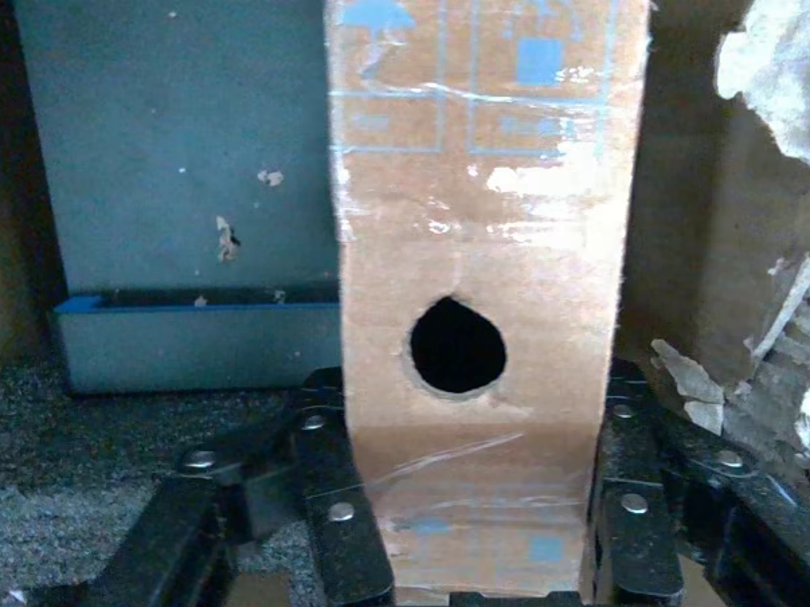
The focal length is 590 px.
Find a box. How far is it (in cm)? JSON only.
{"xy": [486, 87], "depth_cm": 9.1}
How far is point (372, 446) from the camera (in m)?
0.113
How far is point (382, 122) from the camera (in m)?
0.093
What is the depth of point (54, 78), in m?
0.212
